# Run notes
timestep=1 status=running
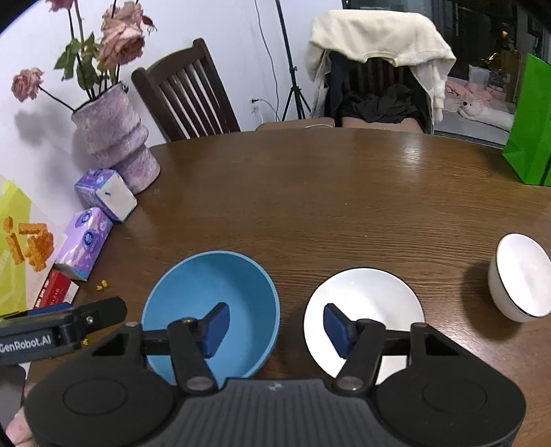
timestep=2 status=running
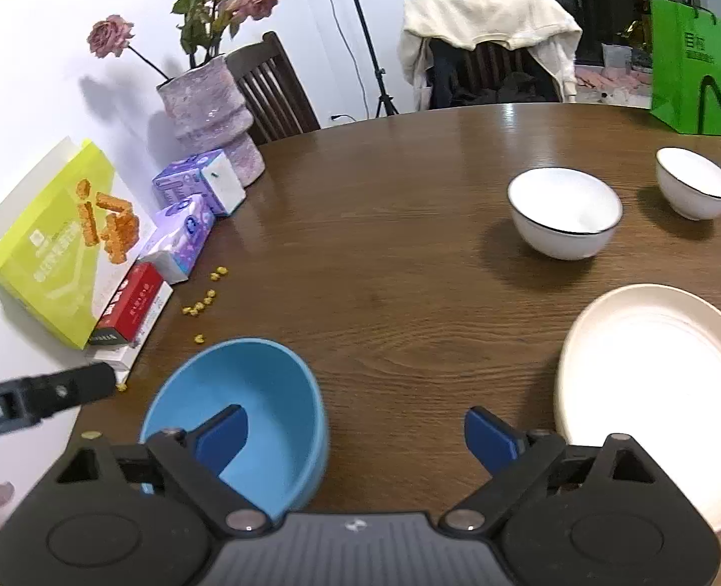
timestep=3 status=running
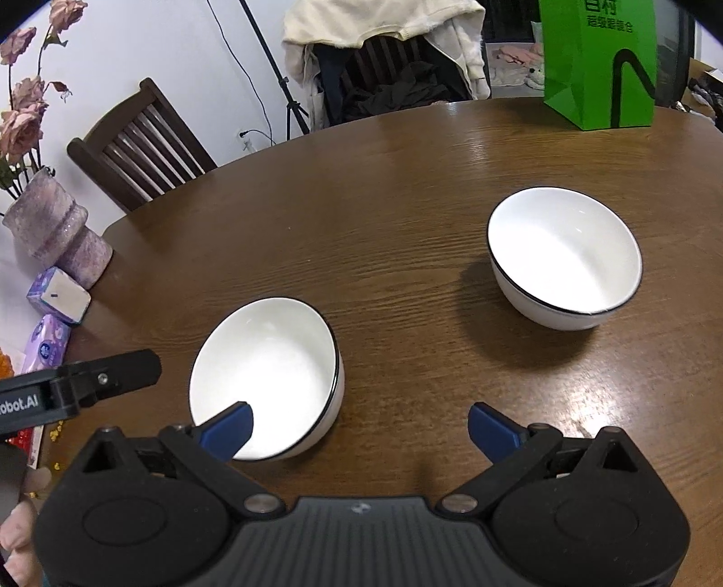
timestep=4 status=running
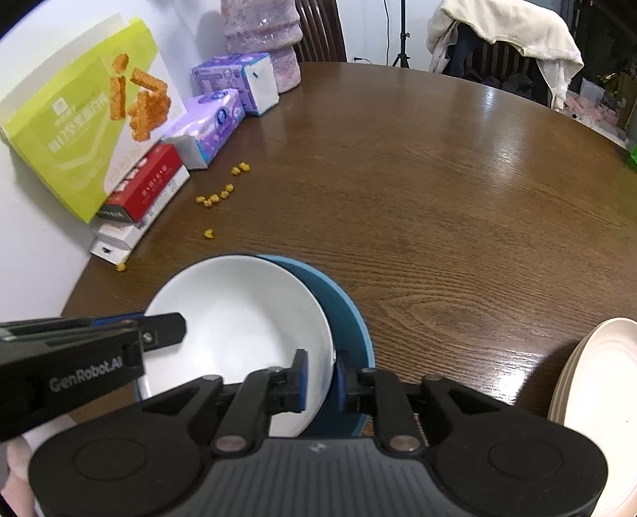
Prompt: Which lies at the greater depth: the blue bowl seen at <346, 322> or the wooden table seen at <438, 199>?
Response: The wooden table

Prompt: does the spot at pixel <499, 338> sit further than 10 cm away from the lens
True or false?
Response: True

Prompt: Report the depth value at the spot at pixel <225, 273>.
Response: ~16.4 cm

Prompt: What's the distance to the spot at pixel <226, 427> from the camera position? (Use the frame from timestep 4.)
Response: ~6.3 cm

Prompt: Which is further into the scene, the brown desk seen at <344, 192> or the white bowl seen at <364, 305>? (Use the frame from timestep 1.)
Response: The brown desk

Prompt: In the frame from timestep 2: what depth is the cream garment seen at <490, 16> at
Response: ~102.9 cm

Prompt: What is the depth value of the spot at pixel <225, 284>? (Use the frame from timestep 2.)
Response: ~46.7 cm

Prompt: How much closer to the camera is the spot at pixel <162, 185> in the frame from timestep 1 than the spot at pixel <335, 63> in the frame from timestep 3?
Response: 37.9 cm

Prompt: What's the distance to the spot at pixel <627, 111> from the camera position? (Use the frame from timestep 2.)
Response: ~57.5 cm

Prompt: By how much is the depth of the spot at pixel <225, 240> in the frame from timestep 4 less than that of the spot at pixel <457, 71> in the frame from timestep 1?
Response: 186.3 cm

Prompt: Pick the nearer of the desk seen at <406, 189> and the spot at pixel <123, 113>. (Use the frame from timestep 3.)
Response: The desk seen at <406, 189>

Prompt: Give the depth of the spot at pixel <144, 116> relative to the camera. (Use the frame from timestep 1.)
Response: ~64.5 cm

